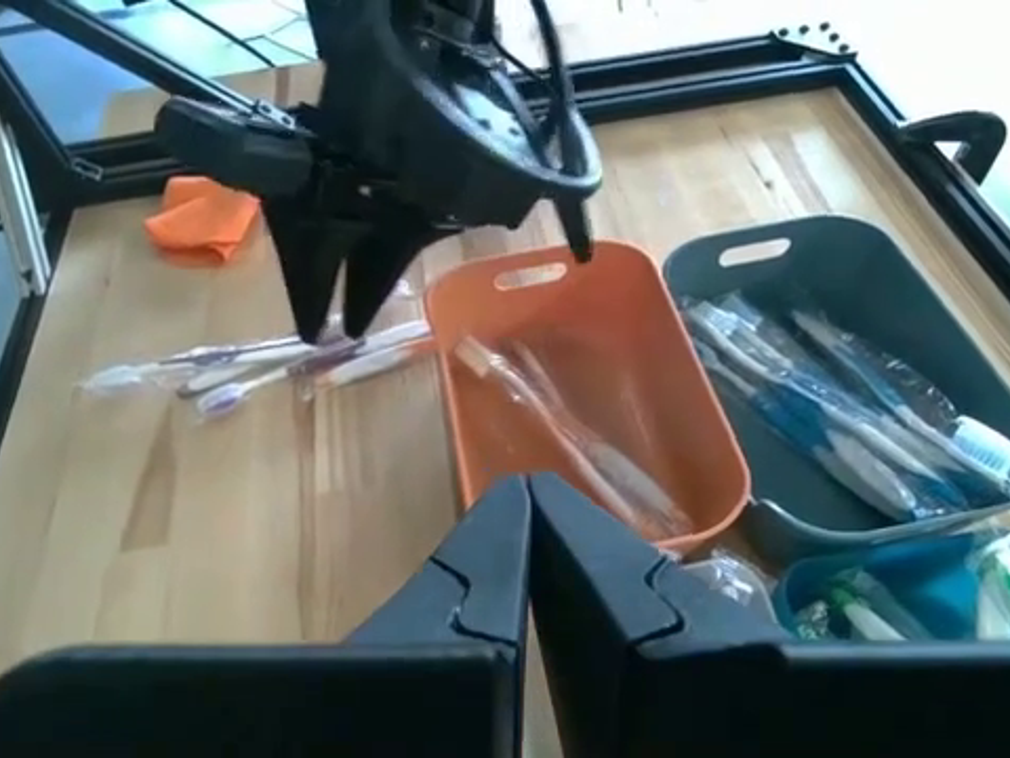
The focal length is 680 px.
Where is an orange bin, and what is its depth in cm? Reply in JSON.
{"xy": [579, 323], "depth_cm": 47.7}
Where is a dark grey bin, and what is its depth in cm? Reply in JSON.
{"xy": [842, 262], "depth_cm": 43.8}
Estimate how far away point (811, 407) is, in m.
0.397
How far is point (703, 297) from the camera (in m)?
0.451
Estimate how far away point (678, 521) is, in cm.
37.2
